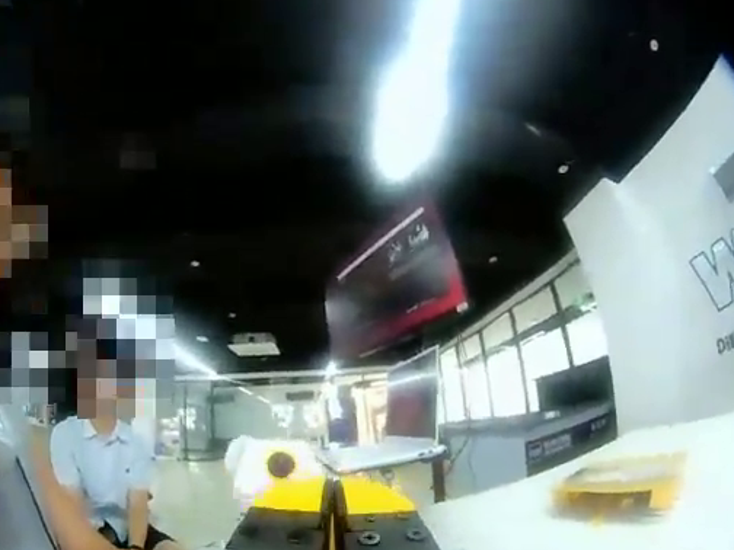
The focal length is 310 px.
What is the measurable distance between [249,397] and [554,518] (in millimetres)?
4500

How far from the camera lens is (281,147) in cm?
197.0

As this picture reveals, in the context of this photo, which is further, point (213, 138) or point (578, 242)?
point (578, 242)

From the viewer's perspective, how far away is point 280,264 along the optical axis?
2.98 m

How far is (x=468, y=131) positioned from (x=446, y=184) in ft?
1.76

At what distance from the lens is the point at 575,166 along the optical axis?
235.8cm

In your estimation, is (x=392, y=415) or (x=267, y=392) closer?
(x=392, y=415)

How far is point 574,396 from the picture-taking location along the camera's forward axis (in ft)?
9.03

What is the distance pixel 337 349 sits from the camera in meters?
1.09

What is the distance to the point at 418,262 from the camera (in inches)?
31.46

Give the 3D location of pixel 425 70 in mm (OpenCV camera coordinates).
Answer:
(363, -1194, 1491)

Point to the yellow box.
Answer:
(618, 479)

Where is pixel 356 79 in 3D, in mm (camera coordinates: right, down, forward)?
(-31, -1218, 1642)

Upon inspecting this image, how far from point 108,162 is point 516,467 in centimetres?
369.3

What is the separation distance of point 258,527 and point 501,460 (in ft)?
8.47

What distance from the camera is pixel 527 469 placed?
168.3 cm

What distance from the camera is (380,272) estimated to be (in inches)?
36.68

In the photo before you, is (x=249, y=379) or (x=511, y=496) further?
(x=249, y=379)
